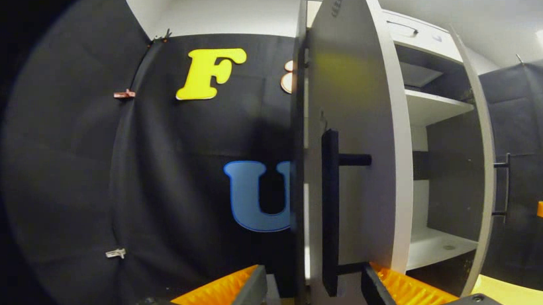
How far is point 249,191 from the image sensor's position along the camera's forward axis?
78.3 centimetres

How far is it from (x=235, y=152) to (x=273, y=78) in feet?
1.297

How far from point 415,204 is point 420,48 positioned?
58.0 cm

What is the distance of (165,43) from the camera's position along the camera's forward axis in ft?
2.680

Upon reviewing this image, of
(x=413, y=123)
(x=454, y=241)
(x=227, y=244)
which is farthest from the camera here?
(x=227, y=244)

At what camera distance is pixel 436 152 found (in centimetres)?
57.1

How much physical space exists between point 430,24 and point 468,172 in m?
0.534

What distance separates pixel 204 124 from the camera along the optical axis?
79.4 centimetres

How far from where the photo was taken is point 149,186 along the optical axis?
71.6cm

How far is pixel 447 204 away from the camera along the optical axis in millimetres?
488

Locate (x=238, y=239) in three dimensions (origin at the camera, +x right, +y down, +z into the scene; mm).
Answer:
(-138, 369, 744)

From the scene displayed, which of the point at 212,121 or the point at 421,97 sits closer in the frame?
the point at 421,97

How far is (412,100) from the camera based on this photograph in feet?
1.389

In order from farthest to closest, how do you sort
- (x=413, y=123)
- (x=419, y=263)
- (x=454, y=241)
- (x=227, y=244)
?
1. (x=227, y=244)
2. (x=413, y=123)
3. (x=454, y=241)
4. (x=419, y=263)

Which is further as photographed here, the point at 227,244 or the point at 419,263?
the point at 227,244

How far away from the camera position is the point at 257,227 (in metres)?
0.763

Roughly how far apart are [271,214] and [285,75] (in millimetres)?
662

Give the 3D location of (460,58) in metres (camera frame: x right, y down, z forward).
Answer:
(0.524, -0.341, 0.375)

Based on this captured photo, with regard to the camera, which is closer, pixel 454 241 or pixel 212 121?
pixel 454 241

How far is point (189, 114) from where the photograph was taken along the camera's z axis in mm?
790

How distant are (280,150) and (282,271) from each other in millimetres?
564

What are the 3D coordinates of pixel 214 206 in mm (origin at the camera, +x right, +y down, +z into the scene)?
(-221, 221, 752)

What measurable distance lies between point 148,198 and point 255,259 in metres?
0.497
